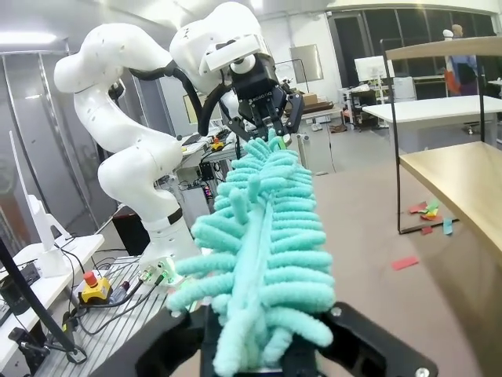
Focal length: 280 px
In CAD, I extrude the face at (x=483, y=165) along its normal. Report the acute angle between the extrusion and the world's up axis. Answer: Approx. 1 deg.
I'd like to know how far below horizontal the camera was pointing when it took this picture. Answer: Approx. 21 deg.
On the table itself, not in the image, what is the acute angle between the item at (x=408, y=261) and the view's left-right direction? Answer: Approx. 1 deg.
